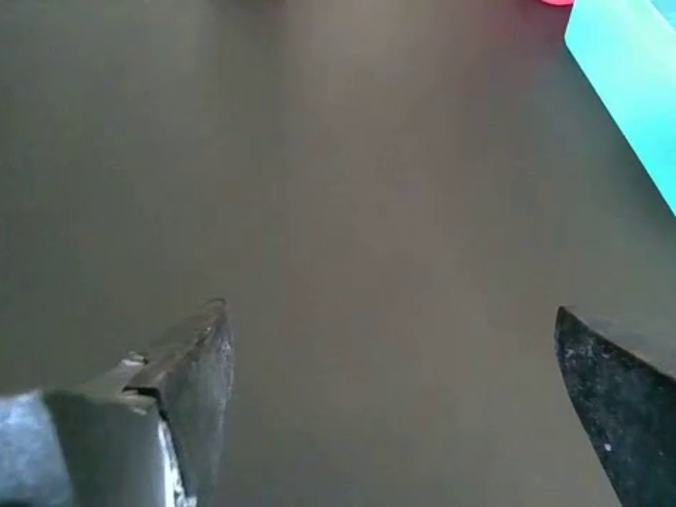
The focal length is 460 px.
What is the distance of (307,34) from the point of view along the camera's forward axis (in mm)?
319

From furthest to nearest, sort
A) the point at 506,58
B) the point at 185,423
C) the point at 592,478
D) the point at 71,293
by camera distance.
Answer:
the point at 506,58
the point at 71,293
the point at 592,478
the point at 185,423

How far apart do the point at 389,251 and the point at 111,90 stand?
0.203 m

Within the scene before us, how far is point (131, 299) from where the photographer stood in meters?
0.229

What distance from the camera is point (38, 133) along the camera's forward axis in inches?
11.05

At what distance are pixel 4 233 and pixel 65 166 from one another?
47 millimetres

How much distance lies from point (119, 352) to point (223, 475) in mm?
74

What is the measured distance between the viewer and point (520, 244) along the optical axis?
238mm

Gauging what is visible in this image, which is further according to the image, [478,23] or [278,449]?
[478,23]

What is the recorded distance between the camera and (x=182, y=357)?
0.077 m

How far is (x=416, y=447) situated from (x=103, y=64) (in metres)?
0.298

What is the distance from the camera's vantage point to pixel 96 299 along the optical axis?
0.230 meters

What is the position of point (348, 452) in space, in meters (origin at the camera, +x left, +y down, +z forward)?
(-0.005, 0.084, 0.193)

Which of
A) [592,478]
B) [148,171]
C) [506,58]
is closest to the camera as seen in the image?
[592,478]

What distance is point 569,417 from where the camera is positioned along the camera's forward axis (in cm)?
19.6

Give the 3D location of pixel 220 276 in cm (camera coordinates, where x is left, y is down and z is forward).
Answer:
(5.8, 1.2, 23.4)

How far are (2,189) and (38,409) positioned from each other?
0.273m

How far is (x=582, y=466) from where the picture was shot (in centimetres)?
18.6

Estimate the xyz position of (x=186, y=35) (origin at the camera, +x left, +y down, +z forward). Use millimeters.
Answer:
(102, -148, 320)

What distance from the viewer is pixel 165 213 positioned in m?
0.252

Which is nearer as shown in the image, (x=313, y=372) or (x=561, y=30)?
(x=313, y=372)

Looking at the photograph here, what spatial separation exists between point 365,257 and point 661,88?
184 mm

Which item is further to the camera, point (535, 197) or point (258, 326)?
point (535, 197)
